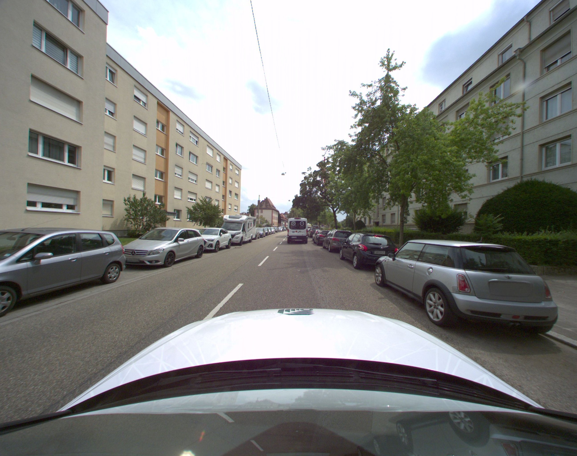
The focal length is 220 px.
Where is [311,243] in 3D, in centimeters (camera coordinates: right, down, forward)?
(194, 168, 2209)

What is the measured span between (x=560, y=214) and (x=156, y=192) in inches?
1197

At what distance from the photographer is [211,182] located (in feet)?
122

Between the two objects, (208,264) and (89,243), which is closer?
(89,243)

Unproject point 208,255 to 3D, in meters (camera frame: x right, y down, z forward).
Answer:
(-4.73, 1.63, 12.20)

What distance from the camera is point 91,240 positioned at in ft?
20.3

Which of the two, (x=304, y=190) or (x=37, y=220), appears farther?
(x=304, y=190)

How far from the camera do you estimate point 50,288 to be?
456 cm

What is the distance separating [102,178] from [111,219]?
16.6 ft

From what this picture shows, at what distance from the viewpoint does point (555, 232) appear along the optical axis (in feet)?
24.8

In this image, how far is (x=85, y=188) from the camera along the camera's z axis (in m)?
13.7

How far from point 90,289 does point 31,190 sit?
35.3 feet

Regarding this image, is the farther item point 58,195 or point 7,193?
point 58,195

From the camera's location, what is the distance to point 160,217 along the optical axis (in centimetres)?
2112

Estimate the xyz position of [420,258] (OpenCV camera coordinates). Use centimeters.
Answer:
(262, 65, 442)

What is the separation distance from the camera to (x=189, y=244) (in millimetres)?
10231

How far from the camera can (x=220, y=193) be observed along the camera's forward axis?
40795 millimetres

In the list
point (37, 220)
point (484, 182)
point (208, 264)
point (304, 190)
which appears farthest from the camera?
point (304, 190)

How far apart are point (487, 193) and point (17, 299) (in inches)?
989

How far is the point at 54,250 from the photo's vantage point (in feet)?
17.3

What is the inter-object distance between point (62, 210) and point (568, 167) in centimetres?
2933

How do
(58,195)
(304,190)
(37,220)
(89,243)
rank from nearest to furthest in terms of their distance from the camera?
(89,243) < (37,220) < (58,195) < (304,190)

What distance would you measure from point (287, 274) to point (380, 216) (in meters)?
36.1
